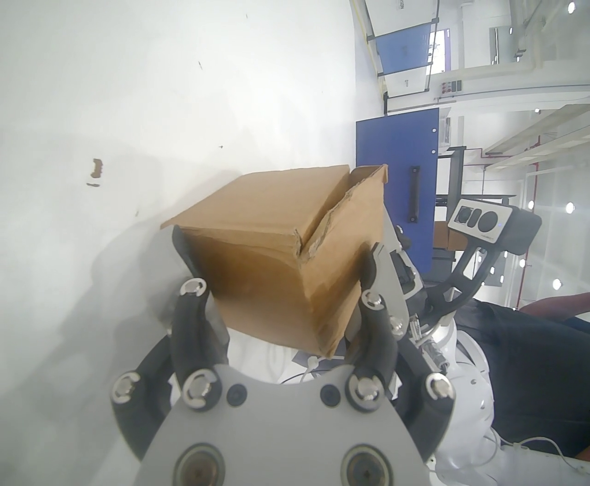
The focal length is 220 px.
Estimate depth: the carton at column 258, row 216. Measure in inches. about 3.8in
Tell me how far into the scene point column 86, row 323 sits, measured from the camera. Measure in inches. about 3.4in
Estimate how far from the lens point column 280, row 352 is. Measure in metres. about 0.240m
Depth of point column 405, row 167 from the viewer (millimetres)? about 528mm
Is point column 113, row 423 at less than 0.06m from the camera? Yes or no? no
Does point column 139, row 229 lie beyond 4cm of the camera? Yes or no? yes
